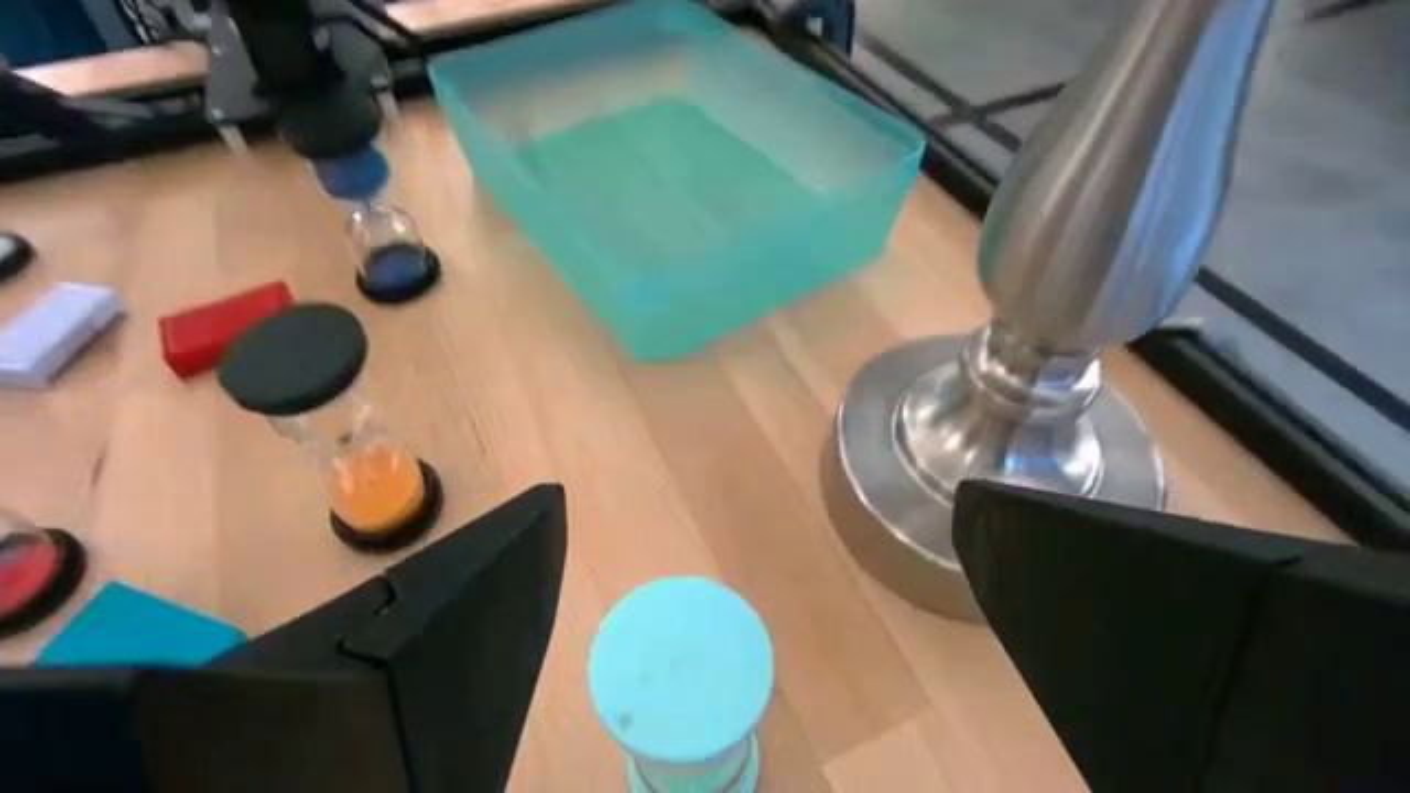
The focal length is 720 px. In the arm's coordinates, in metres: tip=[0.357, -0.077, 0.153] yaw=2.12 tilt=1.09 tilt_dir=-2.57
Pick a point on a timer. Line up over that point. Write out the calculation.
Timer: at (686, 675)
Where the gripper would land: (761, 686)
Offset right in the image ~ -0.017 m
Offset up in the image ~ 0.002 m
Image right, in the arm's axes = (cos(yaw), sin(yaw)) = (cos(2.12), sin(2.12)) = (-0.522, 0.853)
Image up, in the arm's axes = (-sin(yaw), cos(yaw)) = (-0.853, -0.522)
Move = offset right * image right + offset up * image up = -0.017 * (-0.522, 0.853) + 0.002 * (-0.853, -0.522) = (0.007, -0.016) m
Target = tip + move = (0.357, -0.077) + (0.007, -0.016) = (0.364, -0.093) m
Length of the move = sqrt(0.007**2 + (-0.016)**2) = 0.017 m
Lined up before moving (within 0.02 m)? 0.017 < 0.02, so yes
